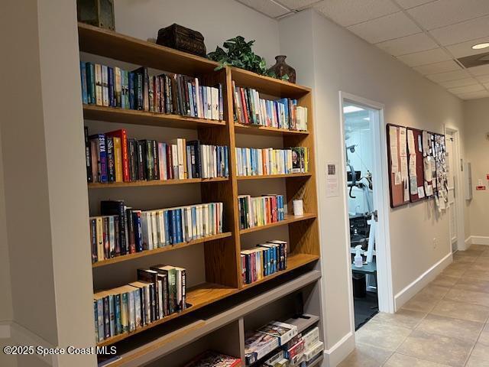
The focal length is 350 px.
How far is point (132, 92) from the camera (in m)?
1.62
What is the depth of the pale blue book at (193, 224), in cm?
187.2
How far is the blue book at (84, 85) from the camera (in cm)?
144.1
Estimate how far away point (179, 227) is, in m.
1.79
